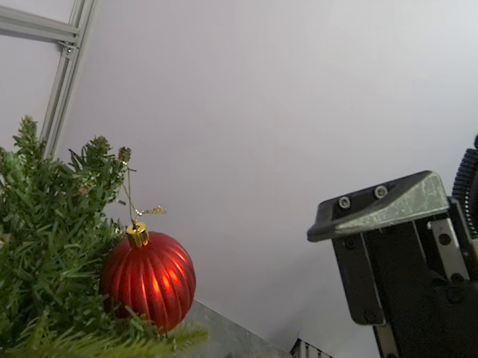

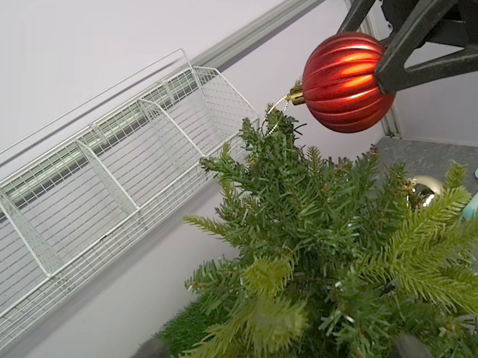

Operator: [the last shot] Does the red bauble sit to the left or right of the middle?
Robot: right
